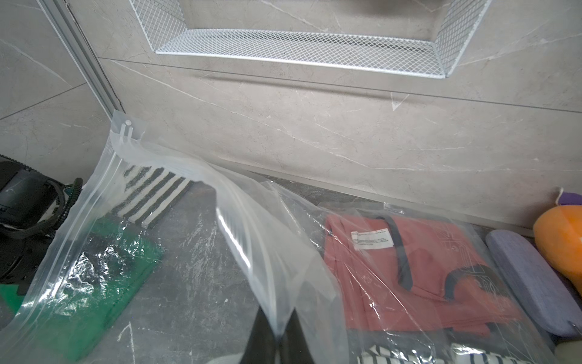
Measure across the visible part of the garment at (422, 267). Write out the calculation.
True size ~ 19.3 cm
Edge pixels: (420, 330), (424, 220)
Size in the image = sqrt((424 - 420)**2 + (330 - 220)**2) = 110 px
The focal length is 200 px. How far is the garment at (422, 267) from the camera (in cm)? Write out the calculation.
Depth = focal length * true size / size in the image = 200 * 19.3 / 110 = 35.1 cm
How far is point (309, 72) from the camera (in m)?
0.382
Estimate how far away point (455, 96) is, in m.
0.333
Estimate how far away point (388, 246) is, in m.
0.403
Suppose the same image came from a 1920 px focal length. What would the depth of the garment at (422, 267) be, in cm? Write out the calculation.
Depth = focal length * true size / size in the image = 1920 * 19.3 / 110 = 336.9 cm
